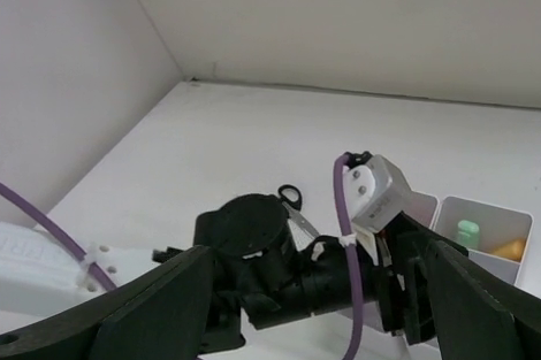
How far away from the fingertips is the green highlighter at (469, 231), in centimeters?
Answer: 35.9cm
